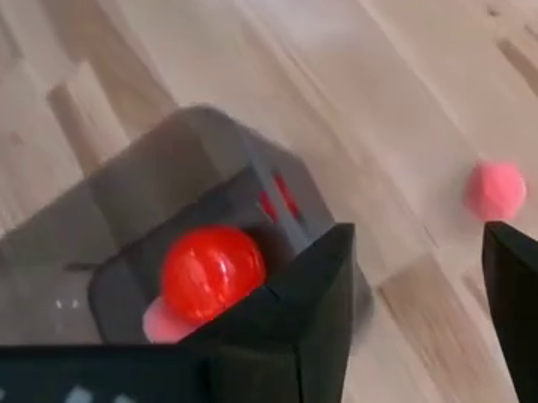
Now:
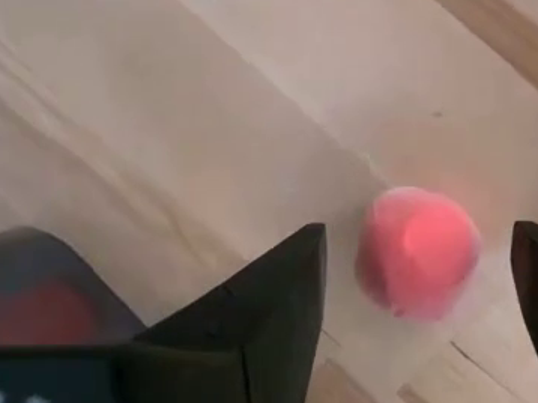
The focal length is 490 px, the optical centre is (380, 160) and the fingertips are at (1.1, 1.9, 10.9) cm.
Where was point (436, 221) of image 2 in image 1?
[508, 177]
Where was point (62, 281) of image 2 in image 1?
[296, 187]
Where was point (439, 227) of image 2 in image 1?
[509, 179]
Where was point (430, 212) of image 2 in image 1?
[506, 167]
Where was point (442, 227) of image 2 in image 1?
[511, 179]
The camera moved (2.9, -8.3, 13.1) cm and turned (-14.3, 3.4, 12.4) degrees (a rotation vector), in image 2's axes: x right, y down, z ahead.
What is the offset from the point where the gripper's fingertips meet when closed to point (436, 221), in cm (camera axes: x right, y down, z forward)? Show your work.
In image 1: (508, 177)
Lens distortion: small
Corrected for the turn = (508, 177) rotated by (14.3, -3.4, -12.4) degrees = (468, 29)
Disparity in y = 29 - 221 = -192 px
Pixels from centre = 29 - 160 = -131 px
Depth = (focal length · move down - pixels from centre · move ahead) / disparity = (490 · (-8.3) - (-131) · 13.1) / (-192) = (-4067 - (-1716.1)) / (-192) = -2350.9 / (-192) = 12.2 cm
Right of the camera = (x - centre x) · depth / focal length = (436 - 380) · 12.2 / 490 = 1.4 cm
Down from the camera = (y - centre y) · depth / focal length = (221 - 160) · 12.2 / 490 = 1.5 cm
From the fingertips = (right, down, depth) - fingertips = (1.4, 1.5, 12.2) - (1.1, 1.9, 10.9) = (0.3, -0.4, 1.3) cm
Between the fingers? maybe
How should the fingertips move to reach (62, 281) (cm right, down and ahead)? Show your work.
In image 1: (296, 187)
Lens distortion: small
Corrected for the turn = (296, 187) rotated by (14.3, -3.4, -12.4) degrees = (259, 85)
Disparity in x = 259 - 62 = 197 px
Pixels from centre = 259 - 380 = -121 px
Depth = (focal length · move right - pixels from centre · move ahead) / disparity = (490 · 2.9 - (-121) · 13.1) / 197 = (1421 - (-1585.1)) / 197 = 3006.1 / 197 = 15.3 cm
Right of the camera ≈ -10.1 cm
Down from the camera ≈ 3.8 cm
From the fingertips = (right, down, depth) - fingertips = (-10.1, 3.8, 15.3) - (1.1, 1.9, 10.9) = (-11.2, 1.9, 4.4) cm
Between the fingers? no
